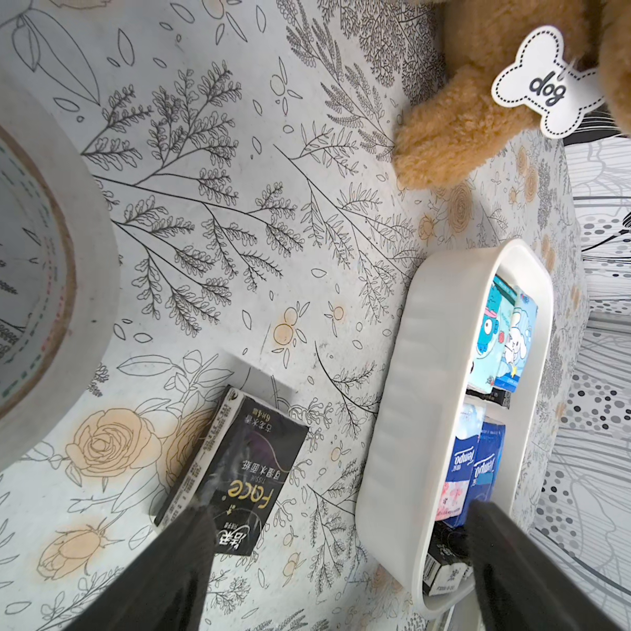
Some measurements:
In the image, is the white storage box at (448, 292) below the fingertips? no
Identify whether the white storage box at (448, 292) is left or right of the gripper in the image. right
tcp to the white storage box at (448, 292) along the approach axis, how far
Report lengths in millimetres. around 154 millimetres
